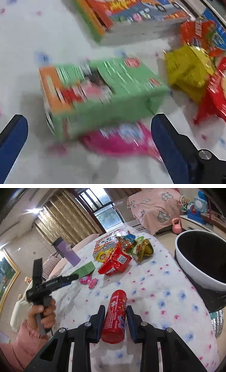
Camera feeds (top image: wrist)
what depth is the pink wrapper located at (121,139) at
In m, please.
approximately 0.145m
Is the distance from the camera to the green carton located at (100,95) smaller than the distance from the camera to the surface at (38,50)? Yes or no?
yes
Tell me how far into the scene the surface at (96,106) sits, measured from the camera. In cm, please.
approximately 11.8cm
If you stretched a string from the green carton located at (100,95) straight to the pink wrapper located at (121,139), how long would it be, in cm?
approximately 4.4cm
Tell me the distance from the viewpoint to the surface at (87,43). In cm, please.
approximately 19.3cm
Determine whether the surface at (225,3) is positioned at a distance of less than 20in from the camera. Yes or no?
no
